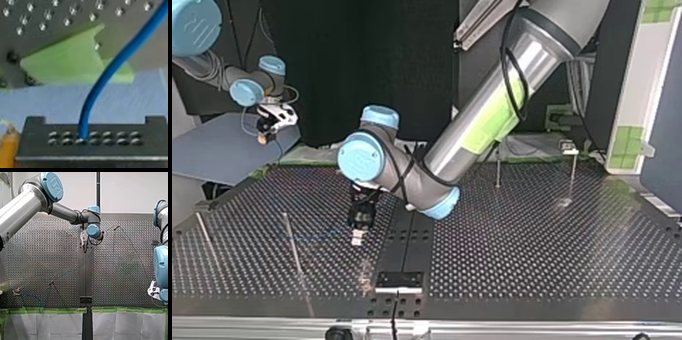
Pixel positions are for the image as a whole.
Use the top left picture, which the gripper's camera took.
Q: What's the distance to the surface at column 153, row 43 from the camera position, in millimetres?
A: Close to 342 millimetres.
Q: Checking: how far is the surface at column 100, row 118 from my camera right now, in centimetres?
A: Maybe 47.4 centimetres.
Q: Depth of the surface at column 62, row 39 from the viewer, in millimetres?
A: Depth: 353 millimetres.
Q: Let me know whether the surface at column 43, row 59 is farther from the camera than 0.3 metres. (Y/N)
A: Y.
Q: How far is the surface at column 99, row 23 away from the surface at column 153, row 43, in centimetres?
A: approx 4.4 centimetres
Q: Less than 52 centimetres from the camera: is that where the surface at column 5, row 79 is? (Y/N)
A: Y.
